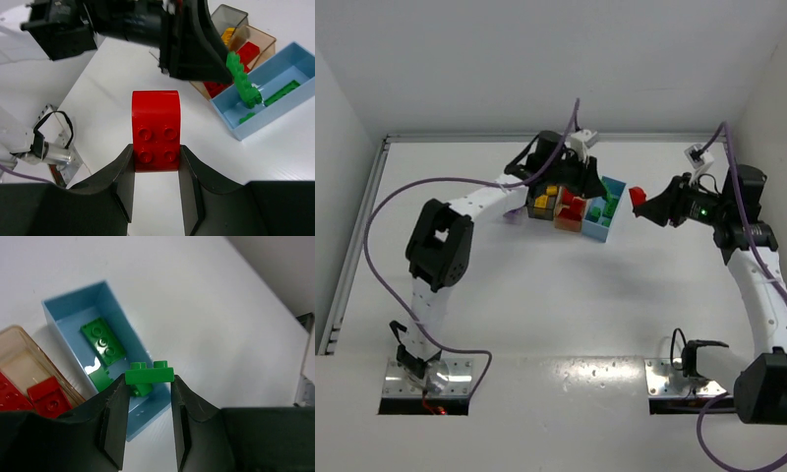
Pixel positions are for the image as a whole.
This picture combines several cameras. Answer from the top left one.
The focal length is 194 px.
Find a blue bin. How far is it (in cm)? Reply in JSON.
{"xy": [275, 114], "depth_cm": 33.6}
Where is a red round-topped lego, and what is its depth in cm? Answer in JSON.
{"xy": [155, 129], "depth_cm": 12.6}
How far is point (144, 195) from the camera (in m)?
0.448
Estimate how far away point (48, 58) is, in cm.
27.9
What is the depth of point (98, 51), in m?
0.791
